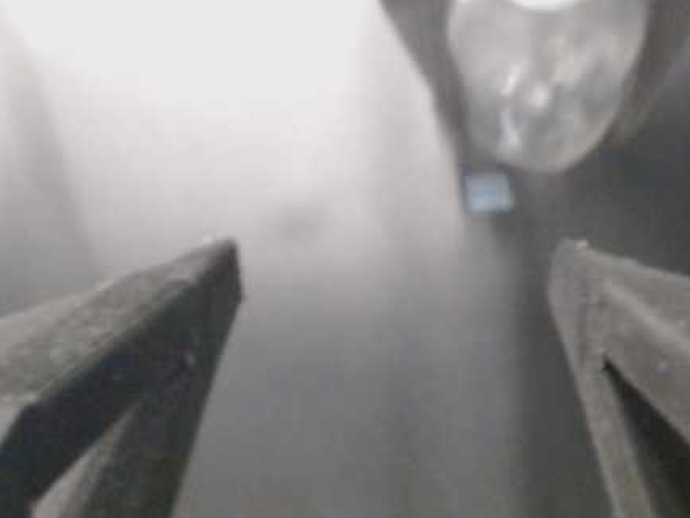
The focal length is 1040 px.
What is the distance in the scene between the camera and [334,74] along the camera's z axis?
1.606 feet

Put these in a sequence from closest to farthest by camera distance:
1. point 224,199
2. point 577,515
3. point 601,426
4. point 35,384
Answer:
point 35,384
point 601,426
point 577,515
point 224,199

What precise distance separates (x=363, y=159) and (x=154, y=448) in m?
0.353

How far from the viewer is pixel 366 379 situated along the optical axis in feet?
1.444

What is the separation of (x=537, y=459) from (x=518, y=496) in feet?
0.054

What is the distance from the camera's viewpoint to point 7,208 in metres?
0.499

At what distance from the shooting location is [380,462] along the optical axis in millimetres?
427

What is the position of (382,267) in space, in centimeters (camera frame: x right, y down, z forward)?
(1.6, 0.4, 45.5)

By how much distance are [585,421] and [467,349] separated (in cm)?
5.7

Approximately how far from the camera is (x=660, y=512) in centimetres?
11.8

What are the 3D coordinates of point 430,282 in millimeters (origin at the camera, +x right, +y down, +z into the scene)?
(37, 10, 449)

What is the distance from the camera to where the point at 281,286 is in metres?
0.461

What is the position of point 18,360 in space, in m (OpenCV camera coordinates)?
(-0.031, 0.010, 0.101)

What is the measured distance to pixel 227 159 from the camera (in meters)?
0.486

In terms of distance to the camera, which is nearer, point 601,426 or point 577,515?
point 601,426

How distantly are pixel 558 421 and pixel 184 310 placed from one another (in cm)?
31.6

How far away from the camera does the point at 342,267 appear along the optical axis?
459mm

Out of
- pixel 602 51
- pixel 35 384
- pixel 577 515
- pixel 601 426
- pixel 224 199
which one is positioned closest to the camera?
pixel 35 384

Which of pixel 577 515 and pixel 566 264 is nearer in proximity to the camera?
pixel 566 264

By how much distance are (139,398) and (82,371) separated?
0.020m

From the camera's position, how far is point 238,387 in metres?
0.450

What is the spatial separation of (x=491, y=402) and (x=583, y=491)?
51mm

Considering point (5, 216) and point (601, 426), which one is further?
point (5, 216)
